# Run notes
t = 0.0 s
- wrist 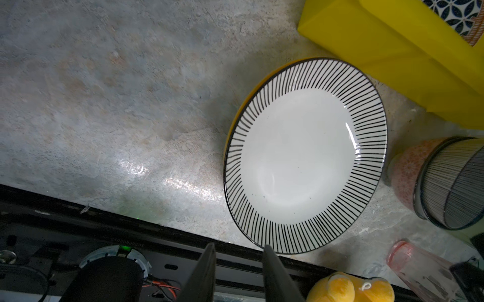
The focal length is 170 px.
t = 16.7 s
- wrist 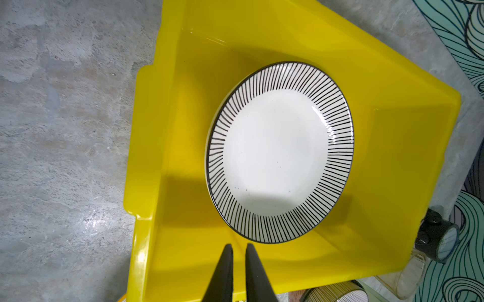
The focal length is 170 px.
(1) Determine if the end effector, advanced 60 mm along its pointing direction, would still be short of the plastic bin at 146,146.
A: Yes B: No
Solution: B
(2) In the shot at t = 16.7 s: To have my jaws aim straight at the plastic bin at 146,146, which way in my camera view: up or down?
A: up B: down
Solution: A
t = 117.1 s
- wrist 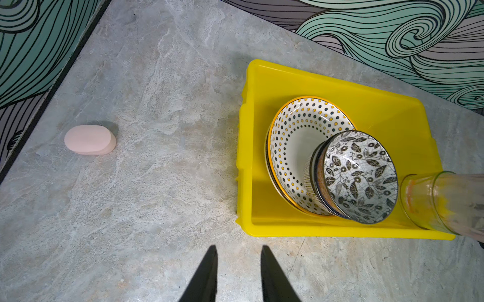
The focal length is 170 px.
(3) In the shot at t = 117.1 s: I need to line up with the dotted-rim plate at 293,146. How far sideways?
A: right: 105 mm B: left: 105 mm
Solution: A
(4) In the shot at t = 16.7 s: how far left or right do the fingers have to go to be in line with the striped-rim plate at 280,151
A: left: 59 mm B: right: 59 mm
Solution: B
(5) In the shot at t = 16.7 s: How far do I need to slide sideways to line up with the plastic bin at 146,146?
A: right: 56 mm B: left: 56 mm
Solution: B
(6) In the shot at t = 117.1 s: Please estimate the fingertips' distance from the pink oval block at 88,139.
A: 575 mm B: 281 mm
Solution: B
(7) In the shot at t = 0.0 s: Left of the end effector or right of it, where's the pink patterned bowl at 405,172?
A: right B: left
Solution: A
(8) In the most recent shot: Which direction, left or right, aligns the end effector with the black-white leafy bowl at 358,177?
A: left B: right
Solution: B
